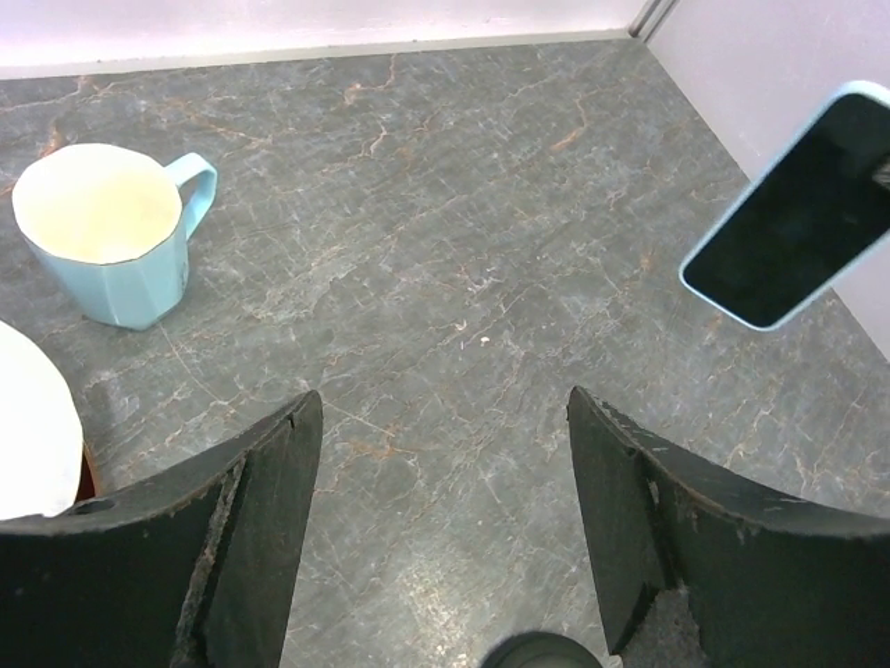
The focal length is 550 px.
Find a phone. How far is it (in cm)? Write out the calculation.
Position in the image: (814, 215)
Edge pixels: (767, 170), (861, 257)
Size in pixels = √((861 − 767)² + (257 − 170)²) = 128 px
Actual size ≈ 7.1 cm
Distance from the camera = focal length × actual size / size in pixels = 550 × 7.1 / 128 = 30.5 cm
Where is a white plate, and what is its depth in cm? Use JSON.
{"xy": [42, 437], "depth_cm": 29.4}
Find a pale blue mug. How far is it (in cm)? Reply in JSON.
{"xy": [131, 292], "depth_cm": 32.5}
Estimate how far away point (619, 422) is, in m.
0.116
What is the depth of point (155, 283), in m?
0.332
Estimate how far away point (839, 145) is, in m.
0.276
